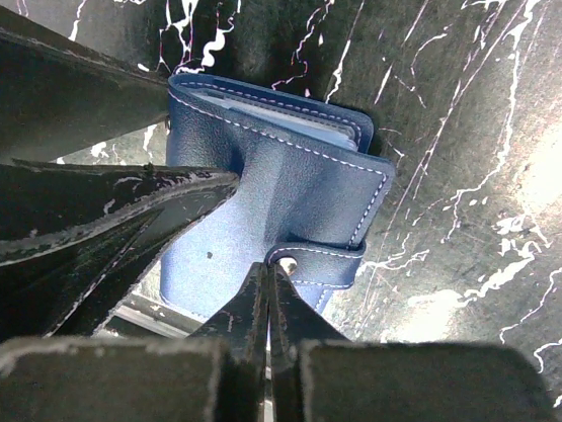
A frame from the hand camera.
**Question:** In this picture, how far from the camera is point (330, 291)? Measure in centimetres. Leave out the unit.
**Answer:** 16.7

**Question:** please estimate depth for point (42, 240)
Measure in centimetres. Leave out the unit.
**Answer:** 6.2

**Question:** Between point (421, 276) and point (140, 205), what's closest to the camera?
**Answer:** point (140, 205)

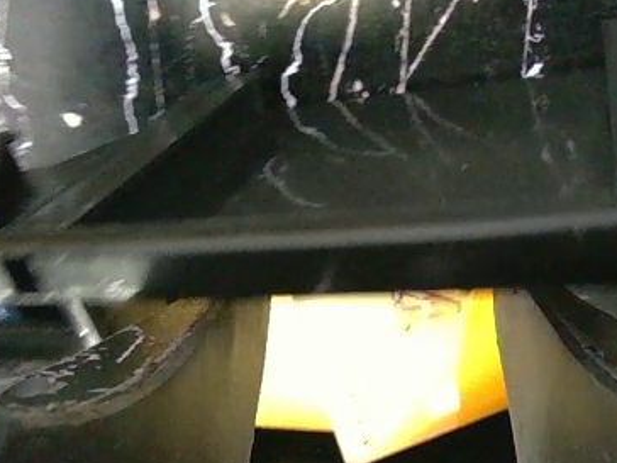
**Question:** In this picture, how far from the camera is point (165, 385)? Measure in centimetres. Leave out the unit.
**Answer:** 8.3

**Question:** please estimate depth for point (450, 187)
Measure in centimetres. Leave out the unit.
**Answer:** 10.3

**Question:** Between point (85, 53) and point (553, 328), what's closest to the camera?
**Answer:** point (553, 328)

